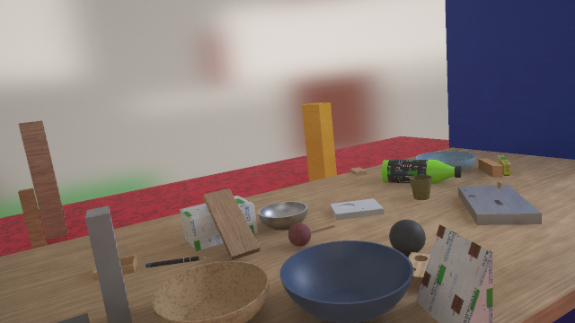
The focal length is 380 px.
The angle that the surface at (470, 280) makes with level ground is 69°.
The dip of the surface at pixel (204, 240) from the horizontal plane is 90°.
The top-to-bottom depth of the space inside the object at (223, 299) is 3.9 cm.
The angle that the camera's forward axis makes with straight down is 79°.
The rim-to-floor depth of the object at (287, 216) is 3.3 cm.
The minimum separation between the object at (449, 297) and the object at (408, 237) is 10.0 cm.
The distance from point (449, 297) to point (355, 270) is 14.4 cm.
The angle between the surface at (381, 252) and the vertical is 20°.
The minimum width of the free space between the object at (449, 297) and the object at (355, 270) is 2.1 cm.
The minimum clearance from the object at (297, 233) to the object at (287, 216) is 4.6 cm.
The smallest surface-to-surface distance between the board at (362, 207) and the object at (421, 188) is 9.3 cm.
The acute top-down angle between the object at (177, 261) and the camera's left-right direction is 6°.
